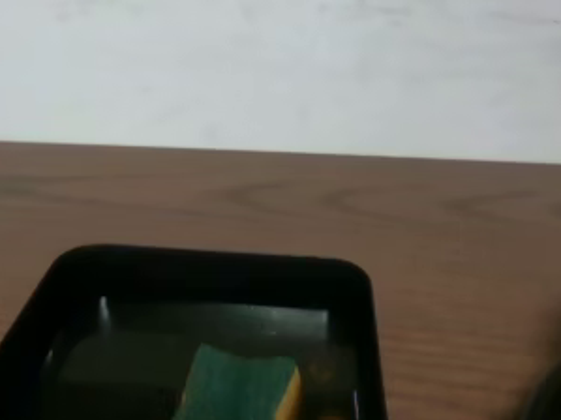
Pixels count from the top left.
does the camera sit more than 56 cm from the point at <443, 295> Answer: No.
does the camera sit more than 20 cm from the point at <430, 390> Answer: Yes.
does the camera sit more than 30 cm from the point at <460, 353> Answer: Yes.
